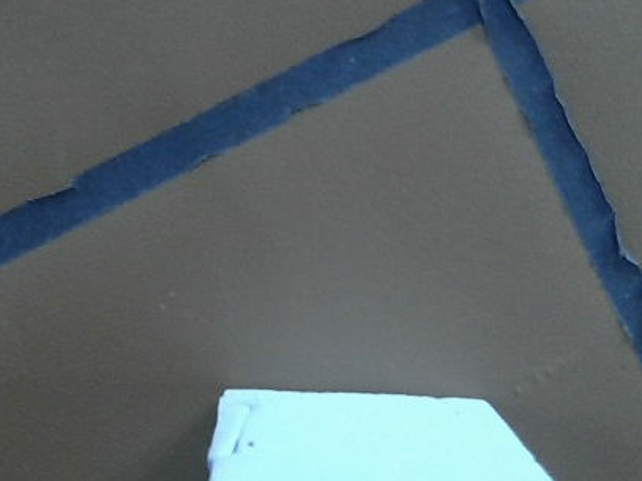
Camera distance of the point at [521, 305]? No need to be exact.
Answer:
Approximately 16 centimetres.
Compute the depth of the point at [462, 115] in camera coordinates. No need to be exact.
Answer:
Approximately 16 centimetres.
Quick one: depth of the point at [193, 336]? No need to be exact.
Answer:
Approximately 16 centimetres.
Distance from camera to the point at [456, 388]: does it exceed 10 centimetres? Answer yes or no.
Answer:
Yes.
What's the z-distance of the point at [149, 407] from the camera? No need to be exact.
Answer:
Approximately 16 centimetres.
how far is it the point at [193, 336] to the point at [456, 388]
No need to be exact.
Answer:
Approximately 6 centimetres.
